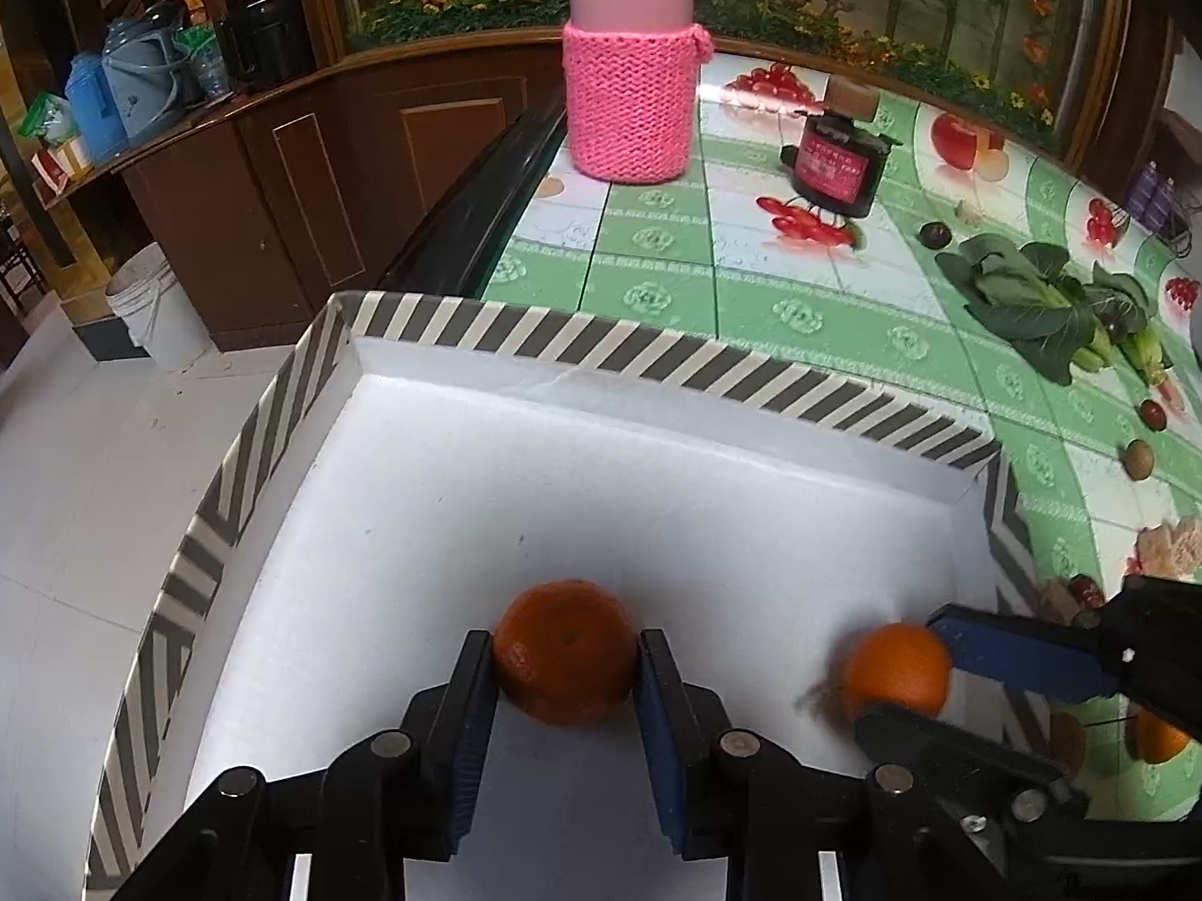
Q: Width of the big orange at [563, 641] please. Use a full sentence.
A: The big orange at [563, 641] is roughly 1.2 in across.
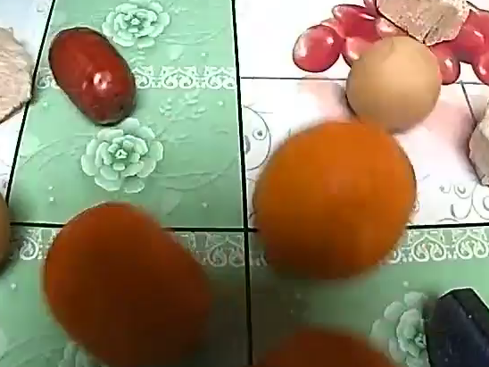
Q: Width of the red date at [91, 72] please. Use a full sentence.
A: The red date at [91, 72] is roughly 0.7 in across.
